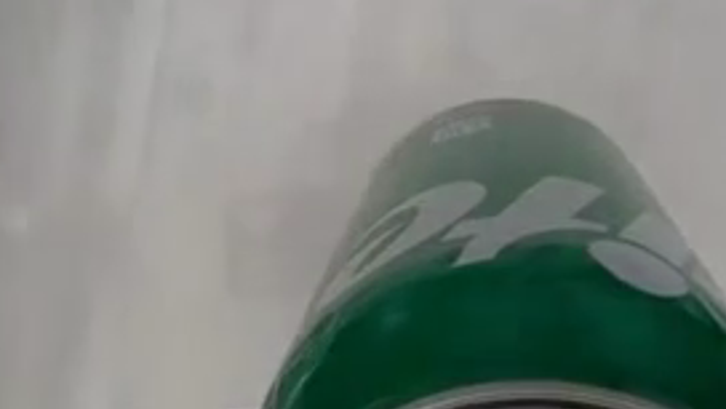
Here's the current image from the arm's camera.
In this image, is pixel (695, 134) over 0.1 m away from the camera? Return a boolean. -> true
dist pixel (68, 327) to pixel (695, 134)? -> Roughly 0.187 m.
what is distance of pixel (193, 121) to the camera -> Approximately 0.245 m.
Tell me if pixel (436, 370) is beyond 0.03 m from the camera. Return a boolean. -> true
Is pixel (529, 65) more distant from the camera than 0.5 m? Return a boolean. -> false
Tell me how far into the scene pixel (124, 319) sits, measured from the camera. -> That's 0.248 m.
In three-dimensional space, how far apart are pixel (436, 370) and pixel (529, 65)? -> Around 0.177 m.
